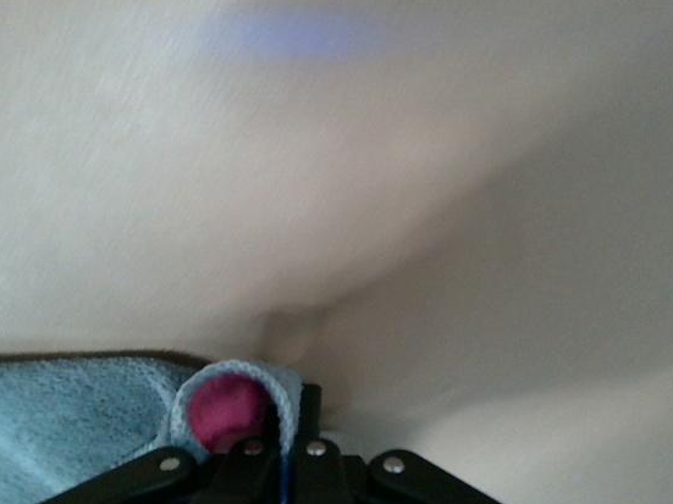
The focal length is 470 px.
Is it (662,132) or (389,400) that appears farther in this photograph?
(389,400)

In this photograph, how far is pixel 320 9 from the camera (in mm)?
113

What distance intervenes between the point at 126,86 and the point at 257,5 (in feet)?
0.133

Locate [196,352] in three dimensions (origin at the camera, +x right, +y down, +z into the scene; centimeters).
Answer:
(-4.6, 3.3, 15.6)

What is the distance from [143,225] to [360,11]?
84 mm

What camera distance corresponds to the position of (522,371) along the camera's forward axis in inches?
6.05

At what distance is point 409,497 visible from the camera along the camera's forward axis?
3.94 inches

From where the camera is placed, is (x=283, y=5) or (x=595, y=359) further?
(x=595, y=359)

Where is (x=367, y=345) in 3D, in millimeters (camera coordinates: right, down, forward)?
(10, 30, 152)

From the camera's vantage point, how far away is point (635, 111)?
0.120 meters

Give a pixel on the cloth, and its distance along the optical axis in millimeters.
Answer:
(227,408), 128 millimeters

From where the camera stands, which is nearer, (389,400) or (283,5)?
(283,5)

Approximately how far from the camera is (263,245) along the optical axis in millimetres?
139

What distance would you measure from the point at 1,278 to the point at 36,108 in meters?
0.058

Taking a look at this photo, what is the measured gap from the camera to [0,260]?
0.475ft

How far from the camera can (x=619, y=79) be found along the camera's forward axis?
0.383 ft

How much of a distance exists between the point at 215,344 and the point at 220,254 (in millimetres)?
33

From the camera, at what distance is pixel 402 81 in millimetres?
119
